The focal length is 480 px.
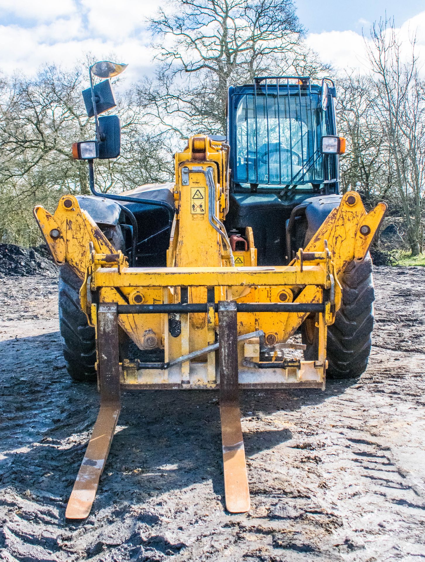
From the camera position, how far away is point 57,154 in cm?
1705

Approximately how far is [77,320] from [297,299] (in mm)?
1582

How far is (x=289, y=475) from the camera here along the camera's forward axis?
235 cm

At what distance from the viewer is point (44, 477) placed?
7.98 feet

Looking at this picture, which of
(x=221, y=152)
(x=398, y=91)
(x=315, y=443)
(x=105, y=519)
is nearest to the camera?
(x=105, y=519)

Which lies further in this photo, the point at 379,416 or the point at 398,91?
the point at 398,91

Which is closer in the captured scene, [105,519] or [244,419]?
[105,519]

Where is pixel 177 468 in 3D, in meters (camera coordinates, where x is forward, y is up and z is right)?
(2.45, -0.96, -0.18)

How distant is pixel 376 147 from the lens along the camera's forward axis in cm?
1611

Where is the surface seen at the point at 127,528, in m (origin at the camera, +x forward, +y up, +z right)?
(1.96, -1.01, -0.35)

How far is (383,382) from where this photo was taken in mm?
3826

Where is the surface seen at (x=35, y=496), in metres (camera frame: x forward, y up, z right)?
(2.24, -1.01, -0.82)

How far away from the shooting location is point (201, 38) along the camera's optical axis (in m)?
18.2

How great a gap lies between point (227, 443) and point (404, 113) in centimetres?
1587

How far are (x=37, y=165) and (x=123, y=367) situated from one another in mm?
15829

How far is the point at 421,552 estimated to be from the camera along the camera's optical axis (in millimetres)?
1772

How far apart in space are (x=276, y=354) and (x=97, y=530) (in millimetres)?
1655

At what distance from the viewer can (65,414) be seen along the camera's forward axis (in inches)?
132

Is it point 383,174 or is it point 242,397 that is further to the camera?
point 383,174

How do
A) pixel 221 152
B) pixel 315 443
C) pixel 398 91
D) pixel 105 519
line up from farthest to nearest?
pixel 398 91, pixel 221 152, pixel 315 443, pixel 105 519

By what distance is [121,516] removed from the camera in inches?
80.5

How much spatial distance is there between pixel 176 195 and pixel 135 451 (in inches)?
65.6

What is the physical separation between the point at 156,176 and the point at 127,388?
14.7m
